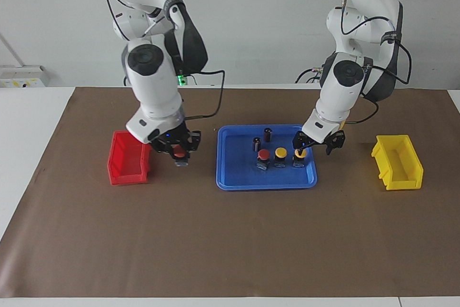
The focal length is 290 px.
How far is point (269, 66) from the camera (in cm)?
195.3
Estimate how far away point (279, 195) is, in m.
0.960
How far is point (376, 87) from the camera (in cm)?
71.7
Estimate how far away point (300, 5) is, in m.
1.617
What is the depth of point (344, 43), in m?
1.198
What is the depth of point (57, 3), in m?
1.547
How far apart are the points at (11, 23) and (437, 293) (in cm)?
228.7
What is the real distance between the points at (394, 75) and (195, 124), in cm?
70.5
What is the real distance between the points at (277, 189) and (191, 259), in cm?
33.9
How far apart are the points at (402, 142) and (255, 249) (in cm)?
63.0
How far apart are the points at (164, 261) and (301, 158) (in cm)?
53.1
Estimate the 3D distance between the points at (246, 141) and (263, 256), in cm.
41.2
